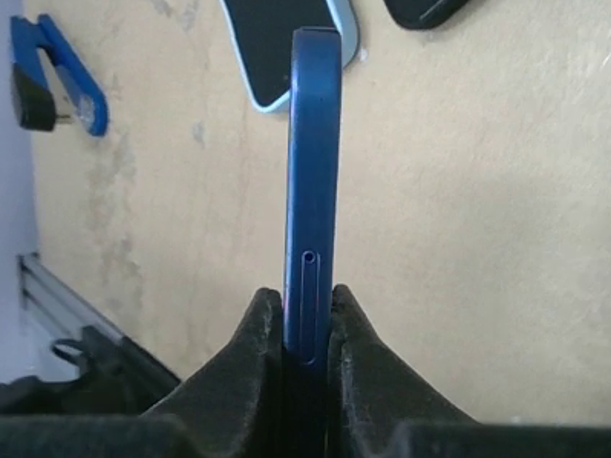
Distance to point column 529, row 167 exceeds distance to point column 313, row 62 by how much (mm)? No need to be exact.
142
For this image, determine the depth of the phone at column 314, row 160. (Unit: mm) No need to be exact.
96
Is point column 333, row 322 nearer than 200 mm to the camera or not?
Yes.
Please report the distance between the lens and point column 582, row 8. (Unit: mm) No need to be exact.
212
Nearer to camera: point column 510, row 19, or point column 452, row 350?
point column 510, row 19
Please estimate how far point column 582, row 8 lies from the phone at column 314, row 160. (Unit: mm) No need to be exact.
157
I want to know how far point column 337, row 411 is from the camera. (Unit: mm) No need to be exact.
80
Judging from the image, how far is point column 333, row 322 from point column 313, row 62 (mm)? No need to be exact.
46
